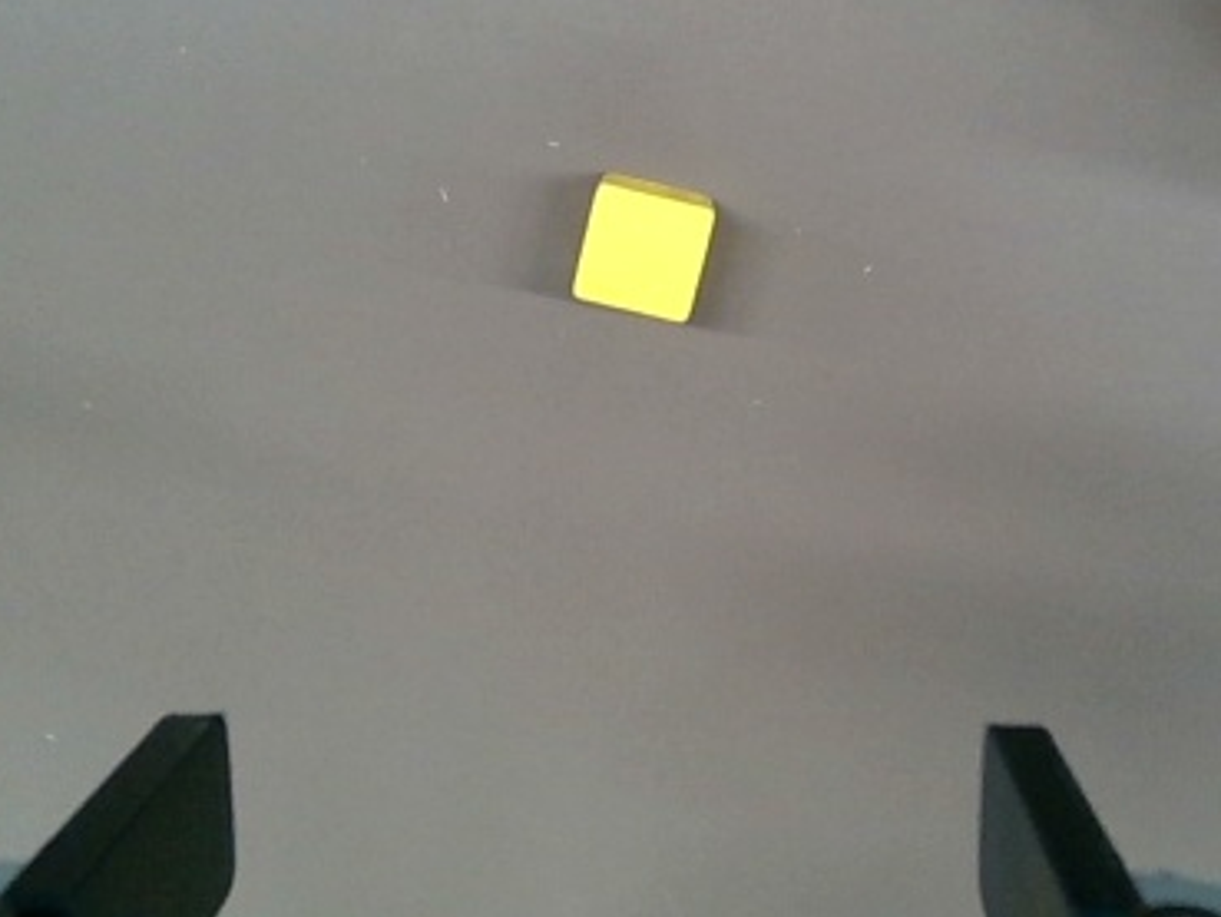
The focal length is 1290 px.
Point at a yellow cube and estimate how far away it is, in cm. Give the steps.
Pixel: (646, 233)
Opposite edges: (629, 309), (660, 187)
Size in the image = sqrt((660 - 629)^2 + (309 - 187)^2) = 126 px
Real size: about 5.2 cm
Depth = focal length * real size / size in the image = 1290 * 5.2 / 126 = 53.2 cm
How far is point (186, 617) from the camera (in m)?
0.61
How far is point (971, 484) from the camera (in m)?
0.60
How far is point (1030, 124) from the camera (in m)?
0.57
